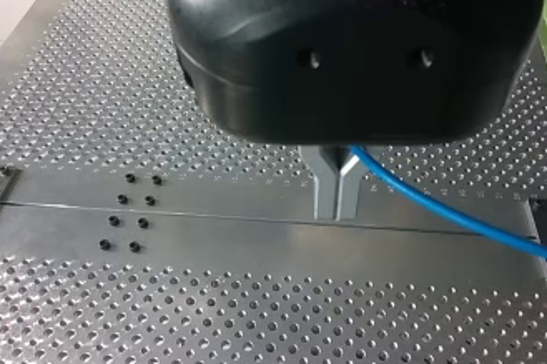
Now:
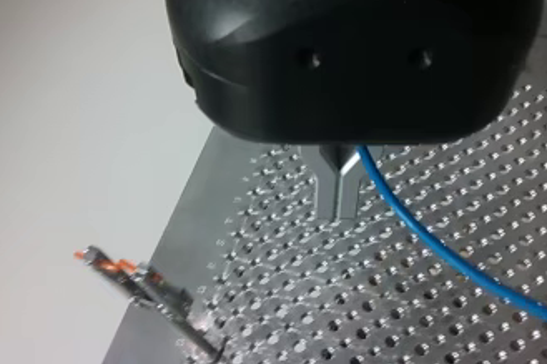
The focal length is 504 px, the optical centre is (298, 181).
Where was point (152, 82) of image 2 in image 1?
out of view
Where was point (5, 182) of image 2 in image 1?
out of view
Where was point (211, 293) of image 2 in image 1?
out of view
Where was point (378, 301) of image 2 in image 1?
out of view
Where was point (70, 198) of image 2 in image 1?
out of view
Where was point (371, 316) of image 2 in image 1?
out of view
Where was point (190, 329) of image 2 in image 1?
out of view
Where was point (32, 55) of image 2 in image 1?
out of view
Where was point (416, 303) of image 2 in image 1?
out of view
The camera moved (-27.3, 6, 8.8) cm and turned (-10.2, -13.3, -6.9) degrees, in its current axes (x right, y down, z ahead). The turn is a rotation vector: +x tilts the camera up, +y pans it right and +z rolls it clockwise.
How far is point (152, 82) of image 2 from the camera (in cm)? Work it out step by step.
Match in image 1: out of view, so can't triangulate
Estimated depth ≈ 50.4 cm
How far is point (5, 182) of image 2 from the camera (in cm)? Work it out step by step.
Match in image 1: out of view, so can't triangulate
Estimated depth ≈ 45.5 cm
